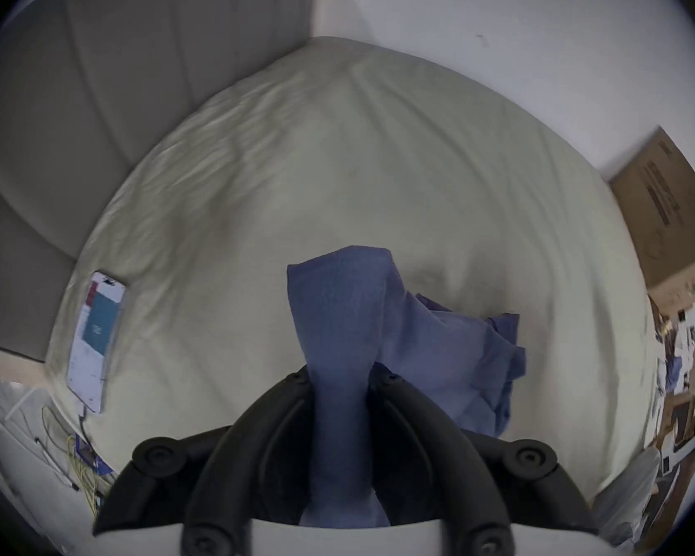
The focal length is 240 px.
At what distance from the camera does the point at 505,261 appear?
261 millimetres.
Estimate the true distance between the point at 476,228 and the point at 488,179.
121 millimetres.
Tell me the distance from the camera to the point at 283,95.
329 millimetres.
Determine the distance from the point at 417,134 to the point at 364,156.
122 millimetres.
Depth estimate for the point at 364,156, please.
287 millimetres.
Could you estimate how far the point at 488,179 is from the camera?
315 millimetres.
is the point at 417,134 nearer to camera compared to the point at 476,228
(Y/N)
N.
